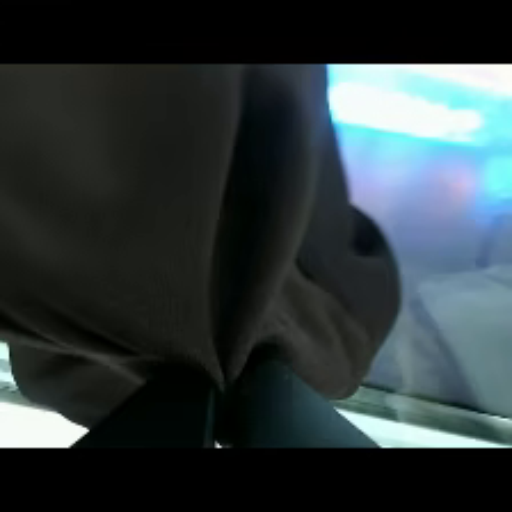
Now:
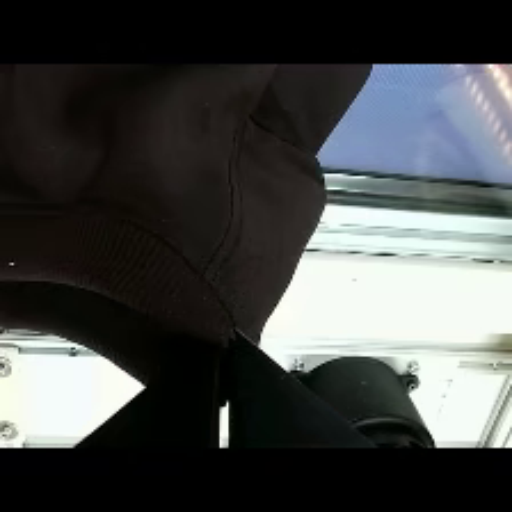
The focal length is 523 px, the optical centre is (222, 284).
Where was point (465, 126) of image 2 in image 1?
[468, 360]
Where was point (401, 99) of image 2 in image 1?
[416, 330]
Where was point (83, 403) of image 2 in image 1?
out of view
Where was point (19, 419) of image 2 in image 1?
out of view
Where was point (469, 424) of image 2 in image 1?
out of view
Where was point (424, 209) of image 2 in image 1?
[426, 426]
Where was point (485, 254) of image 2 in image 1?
out of view
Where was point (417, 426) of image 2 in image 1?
out of view
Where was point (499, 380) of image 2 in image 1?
out of view
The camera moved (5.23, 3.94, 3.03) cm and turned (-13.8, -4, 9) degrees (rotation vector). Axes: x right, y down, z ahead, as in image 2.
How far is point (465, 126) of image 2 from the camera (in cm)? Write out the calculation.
Match in image 1: (468, 360)
Lens distortion: small
Without the rotation = (468, 360) rotated by (13.8, 4, -9) degrees = (514, 190)
Shift in y = 190 - 126 = 64 px
Pixels from centre = 190 - 284 = -94 px
Depth = (focal length * move down - pixels from centre * move ahead) / shift = (523 * 3.94 - (-94) * 3.03) / 64 = (2060.62 - (-284.82)) / 64 = 2345.44 / 64 = 36.6 cm
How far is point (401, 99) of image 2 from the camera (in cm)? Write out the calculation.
Match in image 1: (416, 330)
Lens distortion: small
Without the rotation = (416, 330) rotated by (13.8, 4, -9) degrees = (457, 168)
Shift in y = 168 - 99 = 69 px
Pixels from centre = 168 - 284 = -116 px
Depth = (focal length * move down - pixels from centre * move ahead) / shift = (523 * 3.94 - (-116) * 3.03) / 69 = (2060.62 - (-351.48)) / 69 = 2412.1 / 69 = 35.0 cm
